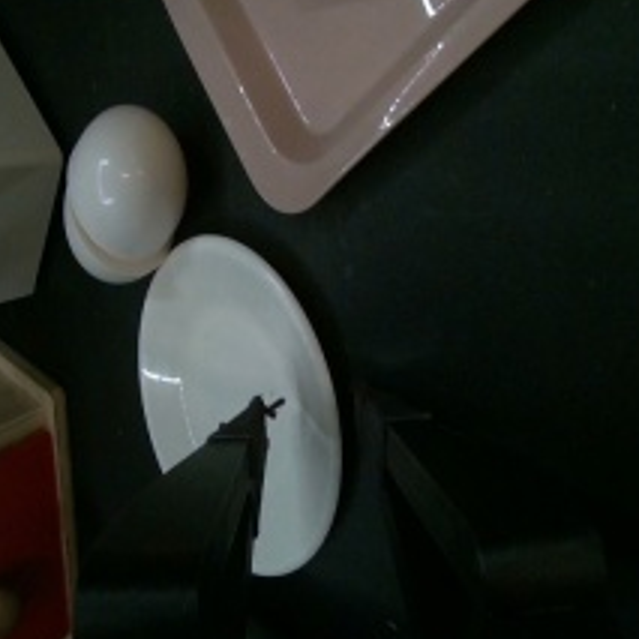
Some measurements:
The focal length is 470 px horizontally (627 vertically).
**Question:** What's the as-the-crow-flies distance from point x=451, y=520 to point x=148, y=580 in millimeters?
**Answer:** Around 50 mm.

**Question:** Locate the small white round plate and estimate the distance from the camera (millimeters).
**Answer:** x=232, y=361, 170 mm

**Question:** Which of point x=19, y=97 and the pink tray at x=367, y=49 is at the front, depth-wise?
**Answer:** The pink tray at x=367, y=49, it seems.

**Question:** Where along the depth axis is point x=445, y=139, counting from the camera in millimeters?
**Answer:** 119 mm from the camera.

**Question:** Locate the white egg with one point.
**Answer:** x=130, y=193

